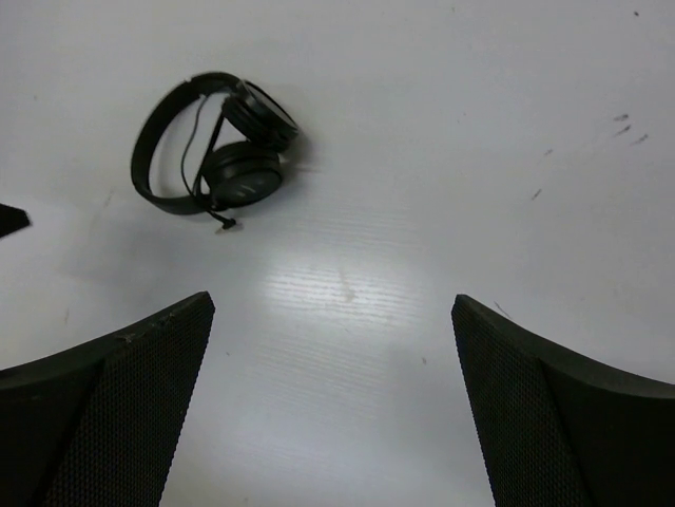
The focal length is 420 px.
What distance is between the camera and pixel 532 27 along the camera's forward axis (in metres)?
0.36

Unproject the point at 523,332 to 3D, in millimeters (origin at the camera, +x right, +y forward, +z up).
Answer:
(45, 106, -21)

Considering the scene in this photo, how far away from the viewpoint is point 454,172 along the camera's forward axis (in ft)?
1.15

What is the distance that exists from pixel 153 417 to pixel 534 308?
281mm

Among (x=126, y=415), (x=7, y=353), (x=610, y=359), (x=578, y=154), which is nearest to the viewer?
(x=126, y=415)

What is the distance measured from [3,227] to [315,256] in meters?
0.23

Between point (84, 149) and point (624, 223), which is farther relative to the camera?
point (84, 149)

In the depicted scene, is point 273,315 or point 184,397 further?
point 273,315

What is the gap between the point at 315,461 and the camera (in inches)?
13.12

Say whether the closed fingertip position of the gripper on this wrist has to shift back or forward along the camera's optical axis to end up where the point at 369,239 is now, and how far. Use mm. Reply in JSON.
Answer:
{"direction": "forward", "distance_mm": 209}

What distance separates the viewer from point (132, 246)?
0.43 meters

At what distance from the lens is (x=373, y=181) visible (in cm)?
36.8

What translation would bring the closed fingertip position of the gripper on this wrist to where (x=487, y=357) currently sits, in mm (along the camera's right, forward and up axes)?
(45, -35, -10)

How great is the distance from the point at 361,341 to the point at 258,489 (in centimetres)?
15.0

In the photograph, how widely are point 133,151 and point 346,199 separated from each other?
221 millimetres

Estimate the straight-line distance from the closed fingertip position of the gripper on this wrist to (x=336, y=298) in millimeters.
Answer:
208

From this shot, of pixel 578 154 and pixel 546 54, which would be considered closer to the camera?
pixel 578 154

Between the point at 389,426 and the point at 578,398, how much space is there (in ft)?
0.91

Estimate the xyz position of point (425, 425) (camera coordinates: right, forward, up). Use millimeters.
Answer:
(60, 316, -134)

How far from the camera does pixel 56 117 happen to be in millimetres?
497

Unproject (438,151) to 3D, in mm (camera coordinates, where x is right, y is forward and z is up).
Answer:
(79, 357, 85)

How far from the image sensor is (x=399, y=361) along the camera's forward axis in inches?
13.05

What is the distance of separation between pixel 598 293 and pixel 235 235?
1.016 feet

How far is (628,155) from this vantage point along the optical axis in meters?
0.32

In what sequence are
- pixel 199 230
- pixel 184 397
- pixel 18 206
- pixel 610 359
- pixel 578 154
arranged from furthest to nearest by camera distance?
1. pixel 18 206
2. pixel 199 230
3. pixel 578 154
4. pixel 610 359
5. pixel 184 397

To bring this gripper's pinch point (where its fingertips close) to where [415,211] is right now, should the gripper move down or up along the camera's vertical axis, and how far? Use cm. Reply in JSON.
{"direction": "up", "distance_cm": 5.2}

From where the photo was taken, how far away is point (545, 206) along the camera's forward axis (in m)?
0.32
